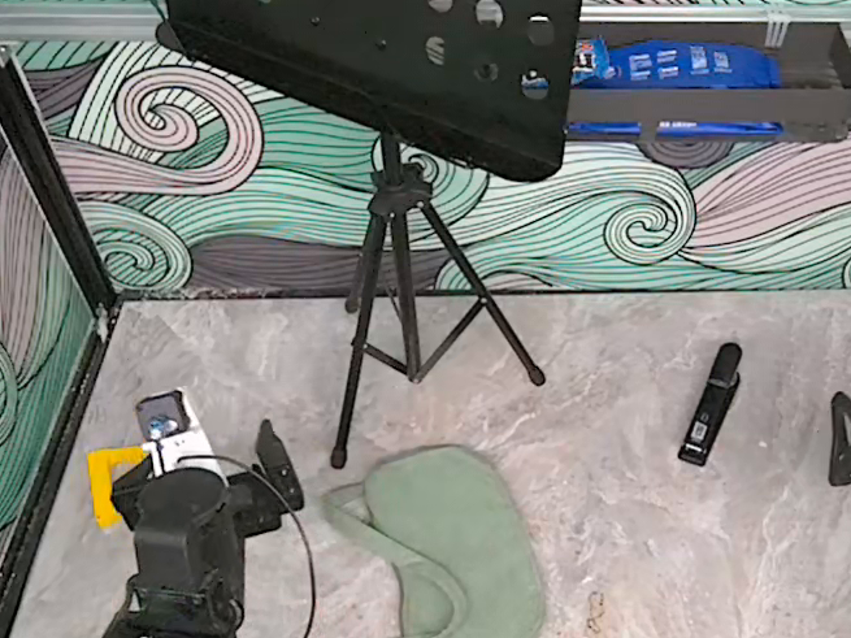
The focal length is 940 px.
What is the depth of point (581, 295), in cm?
125.9
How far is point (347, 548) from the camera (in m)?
0.99
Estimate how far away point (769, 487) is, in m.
1.05
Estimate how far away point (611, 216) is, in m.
1.19
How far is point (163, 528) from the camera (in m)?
0.61
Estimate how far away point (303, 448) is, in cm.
108.4
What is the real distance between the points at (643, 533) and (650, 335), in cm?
29.5
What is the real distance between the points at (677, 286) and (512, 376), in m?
0.27
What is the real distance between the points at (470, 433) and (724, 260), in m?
0.41
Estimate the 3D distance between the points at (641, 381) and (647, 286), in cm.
16.4
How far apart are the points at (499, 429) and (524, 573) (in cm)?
20.3
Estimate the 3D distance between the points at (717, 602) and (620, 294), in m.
0.45
